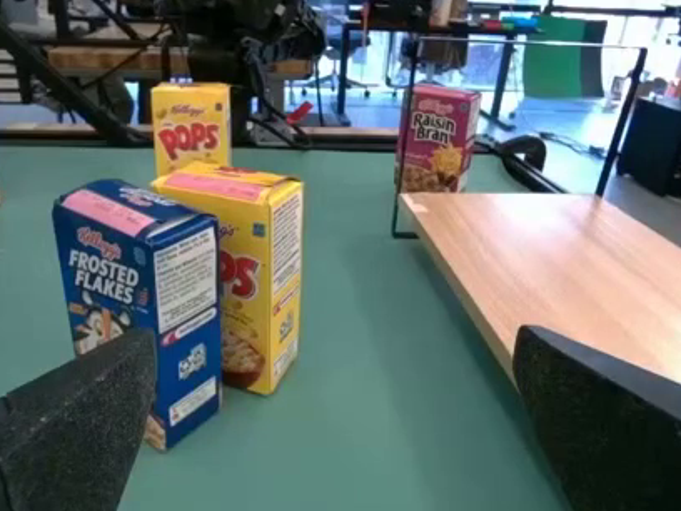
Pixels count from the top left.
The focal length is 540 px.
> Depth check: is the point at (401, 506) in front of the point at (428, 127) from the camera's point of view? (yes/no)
Yes.
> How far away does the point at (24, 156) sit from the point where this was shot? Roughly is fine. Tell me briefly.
Depth: 27 inches.
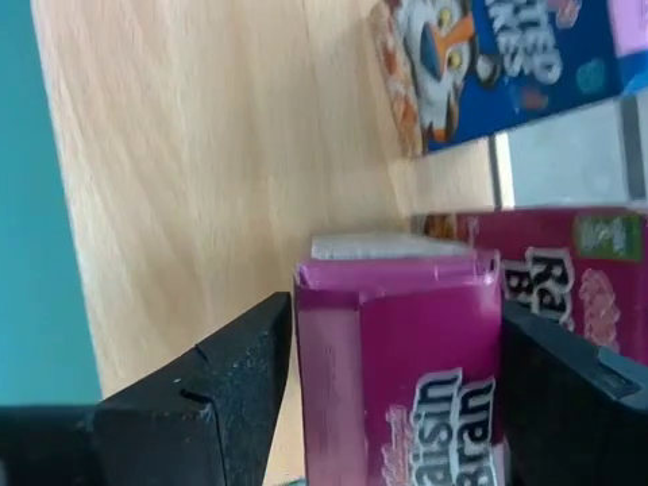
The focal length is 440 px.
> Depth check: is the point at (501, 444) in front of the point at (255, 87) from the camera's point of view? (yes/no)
Yes.
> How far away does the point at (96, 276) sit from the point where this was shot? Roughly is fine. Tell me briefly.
Depth: 7 inches.
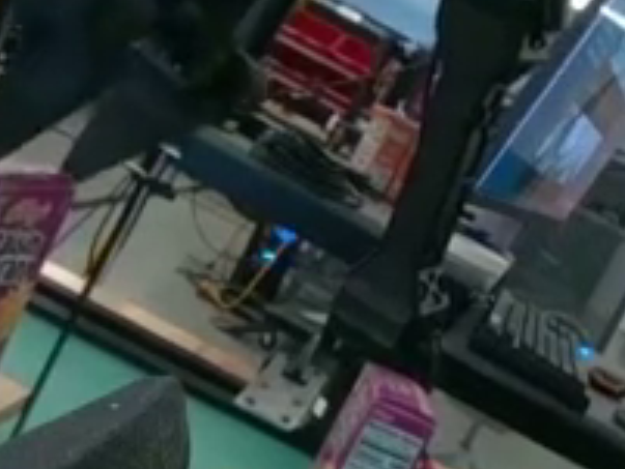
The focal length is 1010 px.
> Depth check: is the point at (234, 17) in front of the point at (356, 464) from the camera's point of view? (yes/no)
Yes.
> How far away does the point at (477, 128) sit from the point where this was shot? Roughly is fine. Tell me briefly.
Depth: 27 inches.
